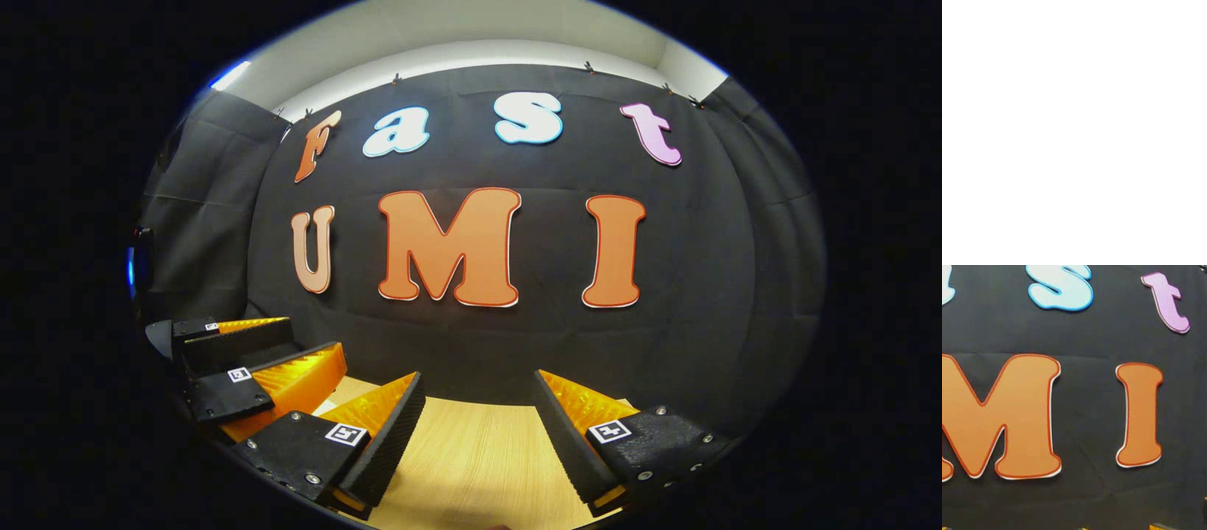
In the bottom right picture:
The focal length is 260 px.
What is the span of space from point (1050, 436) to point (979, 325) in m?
0.378

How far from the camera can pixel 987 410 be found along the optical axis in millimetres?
581

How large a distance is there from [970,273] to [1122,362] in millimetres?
541

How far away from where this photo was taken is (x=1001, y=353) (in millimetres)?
619

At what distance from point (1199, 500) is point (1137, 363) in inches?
23.00

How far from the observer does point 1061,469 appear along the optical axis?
0.622m

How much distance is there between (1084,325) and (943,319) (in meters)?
0.389

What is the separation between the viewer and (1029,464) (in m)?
0.589

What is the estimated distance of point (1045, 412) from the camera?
624 millimetres

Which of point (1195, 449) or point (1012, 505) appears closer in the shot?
point (1012, 505)

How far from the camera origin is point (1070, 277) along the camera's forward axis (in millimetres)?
720

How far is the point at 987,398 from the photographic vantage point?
58.2cm

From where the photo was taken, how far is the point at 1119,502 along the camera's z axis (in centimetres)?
66.9

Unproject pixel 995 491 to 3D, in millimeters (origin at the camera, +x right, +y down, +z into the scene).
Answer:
(-188, 260, 558)

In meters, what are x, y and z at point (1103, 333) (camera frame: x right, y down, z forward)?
(0.093, -0.216, 0.732)

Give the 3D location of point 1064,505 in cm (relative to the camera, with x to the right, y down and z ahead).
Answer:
(-1.4, 31.5, 61.0)

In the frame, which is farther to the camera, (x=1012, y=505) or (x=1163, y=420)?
(x=1163, y=420)

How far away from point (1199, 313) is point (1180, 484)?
0.735 metres

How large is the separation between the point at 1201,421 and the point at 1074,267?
708mm

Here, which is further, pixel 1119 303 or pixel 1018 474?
pixel 1119 303

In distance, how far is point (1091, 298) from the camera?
0.723 meters
